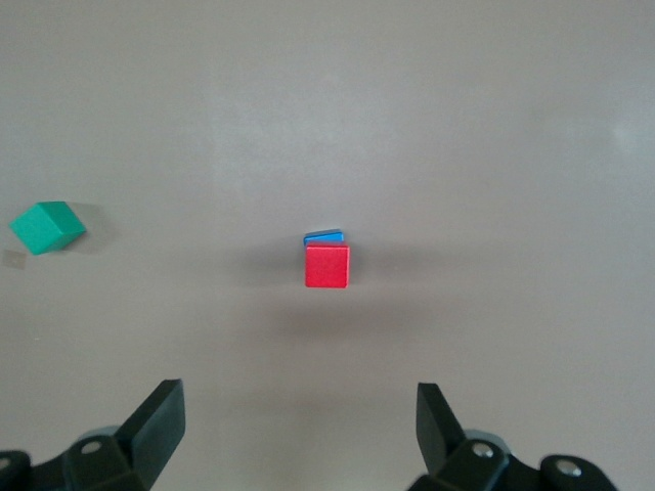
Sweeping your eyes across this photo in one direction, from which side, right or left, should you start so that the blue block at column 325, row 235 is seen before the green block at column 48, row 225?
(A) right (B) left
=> A
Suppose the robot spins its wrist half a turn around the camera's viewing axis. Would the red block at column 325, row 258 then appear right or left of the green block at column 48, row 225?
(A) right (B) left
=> B
